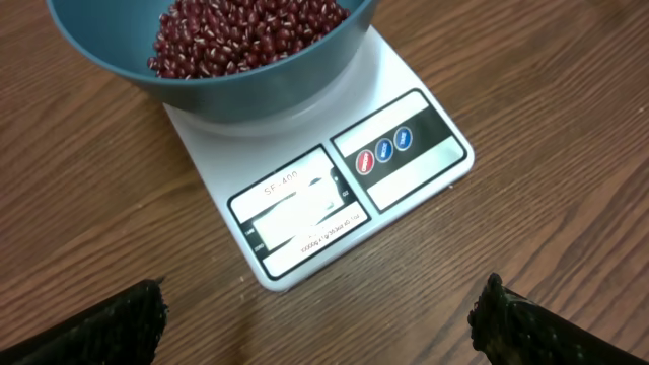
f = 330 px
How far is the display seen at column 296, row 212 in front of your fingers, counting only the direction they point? Approximately 9.6 cm
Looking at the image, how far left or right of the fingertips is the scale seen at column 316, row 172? Left: 0.5 cm
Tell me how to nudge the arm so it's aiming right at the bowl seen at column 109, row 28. Left: 11.9 cm, then up: 7.0 cm
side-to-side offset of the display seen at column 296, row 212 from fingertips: Left: 1.7 cm
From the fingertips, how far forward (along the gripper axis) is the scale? Approximately 11.2 cm
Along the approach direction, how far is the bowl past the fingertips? Approximately 12.7 cm
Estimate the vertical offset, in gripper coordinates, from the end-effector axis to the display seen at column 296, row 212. Down: 2.9 cm
